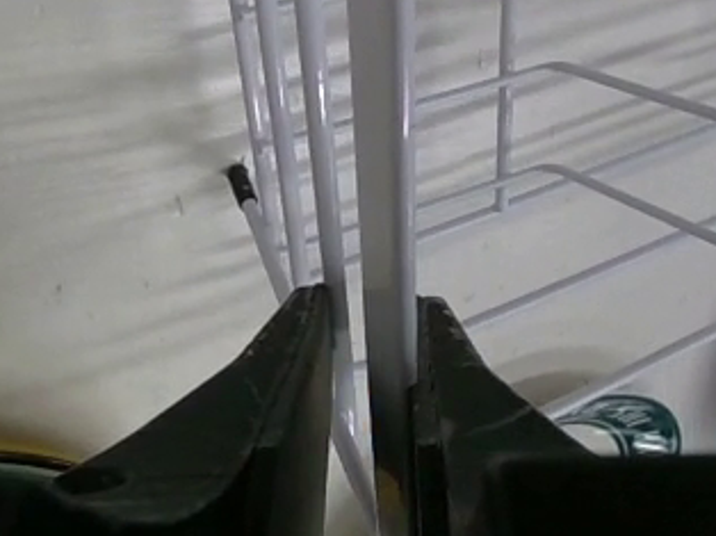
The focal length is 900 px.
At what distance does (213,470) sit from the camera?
78 mm

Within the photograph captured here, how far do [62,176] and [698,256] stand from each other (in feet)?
0.79

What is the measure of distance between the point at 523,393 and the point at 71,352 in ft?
0.56

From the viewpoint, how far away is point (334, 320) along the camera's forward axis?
13.4cm

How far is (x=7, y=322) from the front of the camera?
0.21m

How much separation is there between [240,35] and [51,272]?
0.227 ft

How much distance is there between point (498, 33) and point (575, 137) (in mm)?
52

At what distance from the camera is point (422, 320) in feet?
0.41

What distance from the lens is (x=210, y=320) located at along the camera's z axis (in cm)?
23.6

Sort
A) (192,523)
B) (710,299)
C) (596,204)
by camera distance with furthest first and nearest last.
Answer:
(710,299) → (596,204) → (192,523)

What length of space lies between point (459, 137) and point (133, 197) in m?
0.09

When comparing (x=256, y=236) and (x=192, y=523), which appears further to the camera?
(x=256, y=236)

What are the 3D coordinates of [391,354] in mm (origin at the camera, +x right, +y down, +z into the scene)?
(4, 10, 110)

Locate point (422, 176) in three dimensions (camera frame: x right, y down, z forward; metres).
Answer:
(0.018, -0.025, 0.242)

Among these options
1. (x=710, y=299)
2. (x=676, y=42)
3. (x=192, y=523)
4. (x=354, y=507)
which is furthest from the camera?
(x=710, y=299)

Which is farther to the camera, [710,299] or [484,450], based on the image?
[710,299]

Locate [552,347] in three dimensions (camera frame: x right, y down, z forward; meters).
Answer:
(0.071, 0.029, 0.321)

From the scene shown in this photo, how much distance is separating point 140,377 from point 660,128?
0.17 metres

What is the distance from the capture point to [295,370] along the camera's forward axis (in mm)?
106

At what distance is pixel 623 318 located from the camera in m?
0.33

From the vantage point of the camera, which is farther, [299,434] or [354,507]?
[354,507]

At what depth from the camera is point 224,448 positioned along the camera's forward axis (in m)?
0.08

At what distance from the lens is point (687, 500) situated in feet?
0.11
